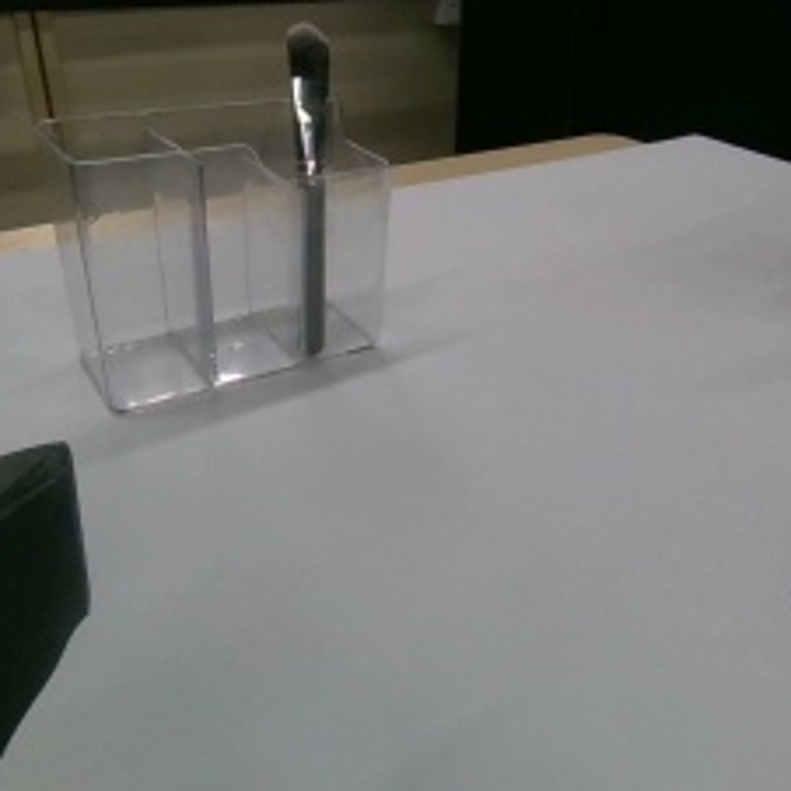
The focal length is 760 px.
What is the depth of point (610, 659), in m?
0.22
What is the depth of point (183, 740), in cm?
19.0
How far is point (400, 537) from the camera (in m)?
0.25
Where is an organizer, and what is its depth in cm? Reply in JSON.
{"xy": [180, 232], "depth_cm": 27.5}
